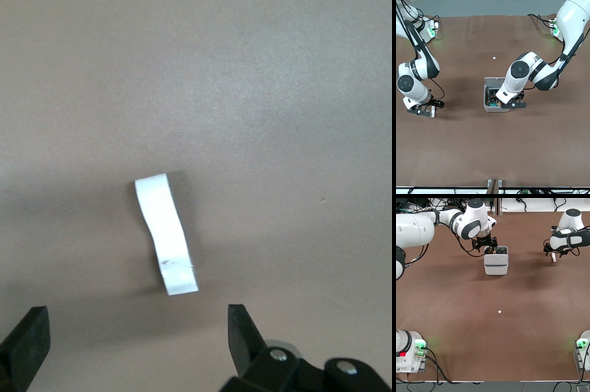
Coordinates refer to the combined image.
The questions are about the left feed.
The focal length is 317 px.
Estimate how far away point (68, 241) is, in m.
0.19
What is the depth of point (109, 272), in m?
0.20
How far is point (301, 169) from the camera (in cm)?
18.8
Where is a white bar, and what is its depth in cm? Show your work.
Location: (166, 237)
Edge pixels: (149, 177), (184, 293)
Apparent size = √((184 − 149)² + (293 − 177)²) = 121 px
Real size ≈ 7.2 cm
Distance from the camera = focal length × real size ÷ apparent size = 317 × 7.2 ÷ 121 = 18.9 cm
